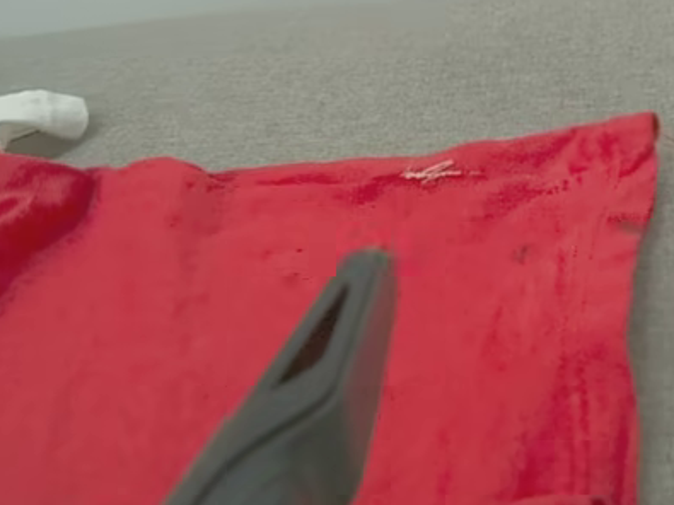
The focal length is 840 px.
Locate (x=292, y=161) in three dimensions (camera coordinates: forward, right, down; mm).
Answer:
(330, -15, -35)

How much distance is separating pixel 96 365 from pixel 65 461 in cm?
3.3

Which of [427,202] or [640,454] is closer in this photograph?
[640,454]

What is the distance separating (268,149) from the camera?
0.340 metres

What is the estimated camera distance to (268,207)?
305 millimetres

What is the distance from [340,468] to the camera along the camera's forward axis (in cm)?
8.7

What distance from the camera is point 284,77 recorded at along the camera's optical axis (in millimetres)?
386

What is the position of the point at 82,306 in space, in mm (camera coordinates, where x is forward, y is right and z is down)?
(295, -78, 16)

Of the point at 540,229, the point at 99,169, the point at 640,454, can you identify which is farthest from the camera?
the point at 99,169

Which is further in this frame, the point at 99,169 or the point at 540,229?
the point at 99,169

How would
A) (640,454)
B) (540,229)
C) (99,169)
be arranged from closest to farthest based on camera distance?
(640,454) → (540,229) → (99,169)

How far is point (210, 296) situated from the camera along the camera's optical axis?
280mm

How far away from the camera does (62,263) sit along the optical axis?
314 mm

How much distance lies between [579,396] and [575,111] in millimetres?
143

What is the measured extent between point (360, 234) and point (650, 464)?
0.124 metres

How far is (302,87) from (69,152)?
98 millimetres

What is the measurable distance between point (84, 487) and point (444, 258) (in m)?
0.115

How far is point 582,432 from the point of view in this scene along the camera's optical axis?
187 millimetres

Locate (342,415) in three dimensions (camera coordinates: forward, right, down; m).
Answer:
(0.086, 0.001, 0.016)

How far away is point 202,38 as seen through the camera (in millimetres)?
454

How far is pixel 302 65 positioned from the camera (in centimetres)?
39.4

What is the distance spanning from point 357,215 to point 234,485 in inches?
8.38
